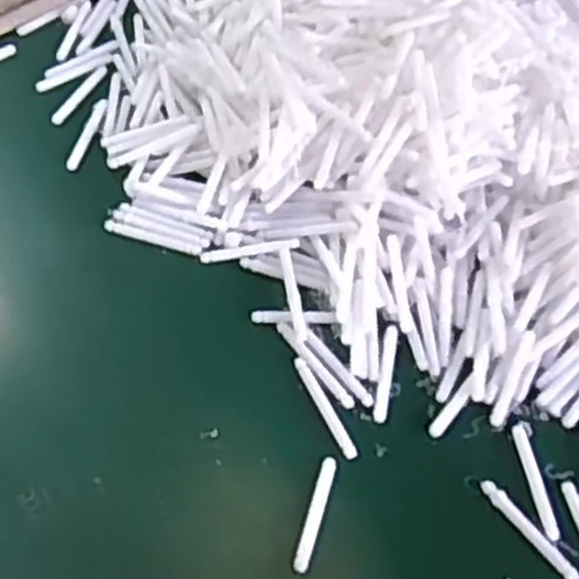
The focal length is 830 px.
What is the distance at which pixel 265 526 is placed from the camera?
416 millimetres

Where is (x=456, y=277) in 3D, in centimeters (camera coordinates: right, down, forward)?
(9.5, -0.8, 51.3)

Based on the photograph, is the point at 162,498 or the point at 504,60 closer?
the point at 162,498

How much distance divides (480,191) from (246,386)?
199 mm

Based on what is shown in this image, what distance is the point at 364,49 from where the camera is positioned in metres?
0.549

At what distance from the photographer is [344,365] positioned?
1.547 ft

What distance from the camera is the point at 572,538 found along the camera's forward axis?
0.459 m

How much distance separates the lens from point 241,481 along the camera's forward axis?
0.425 metres

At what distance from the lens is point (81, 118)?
0.514m

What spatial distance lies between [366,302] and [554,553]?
0.512 feet

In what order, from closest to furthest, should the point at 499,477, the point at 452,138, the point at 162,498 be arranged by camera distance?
1. the point at 162,498
2. the point at 499,477
3. the point at 452,138

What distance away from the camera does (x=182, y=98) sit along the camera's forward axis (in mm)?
530

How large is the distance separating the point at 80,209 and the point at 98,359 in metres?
0.097

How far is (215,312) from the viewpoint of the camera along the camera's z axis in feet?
1.544

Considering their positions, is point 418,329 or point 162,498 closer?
point 162,498

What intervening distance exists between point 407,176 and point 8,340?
0.836ft

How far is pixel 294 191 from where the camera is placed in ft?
1.685

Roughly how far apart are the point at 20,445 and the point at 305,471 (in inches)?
5.75

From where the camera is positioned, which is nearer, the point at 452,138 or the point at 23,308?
the point at 23,308

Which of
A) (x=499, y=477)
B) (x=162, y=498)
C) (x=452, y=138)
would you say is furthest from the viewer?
(x=452, y=138)

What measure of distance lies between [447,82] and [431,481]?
236 mm

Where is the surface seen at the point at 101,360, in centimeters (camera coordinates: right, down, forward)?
(-10.2, 3.9, 44.2)

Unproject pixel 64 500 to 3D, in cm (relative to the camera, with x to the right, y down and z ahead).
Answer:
(-11.1, 10.4, 39.9)
